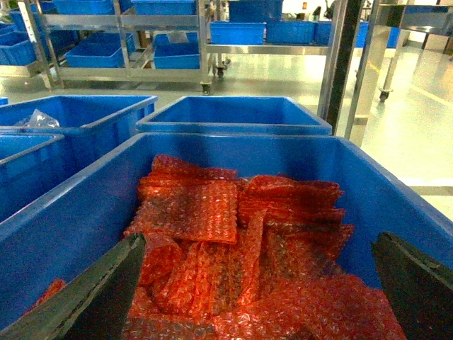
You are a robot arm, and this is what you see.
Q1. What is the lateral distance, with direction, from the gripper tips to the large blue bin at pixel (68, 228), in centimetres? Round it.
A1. left 17 cm

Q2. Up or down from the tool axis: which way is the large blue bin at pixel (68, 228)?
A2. down

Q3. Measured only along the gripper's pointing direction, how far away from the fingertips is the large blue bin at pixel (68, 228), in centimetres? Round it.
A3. 13 cm

